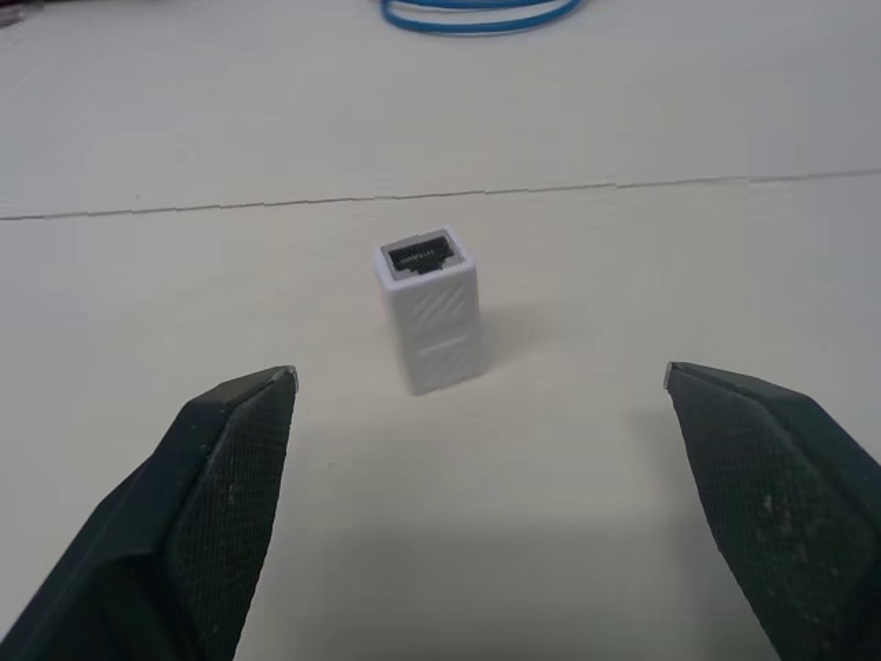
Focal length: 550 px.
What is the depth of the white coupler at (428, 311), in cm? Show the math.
Actual size ≈ 2.0 cm
Edges: (393, 322), (478, 297)
Size in the image = √((478 − 393)² + (322 − 297)²) = 89 px
Depth = focal length × actual size ÷ size in the image = 550 × 2.0 ÷ 89 = 12.4 cm
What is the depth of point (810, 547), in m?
0.063
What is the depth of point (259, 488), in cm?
8.0
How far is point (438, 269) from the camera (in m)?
0.124
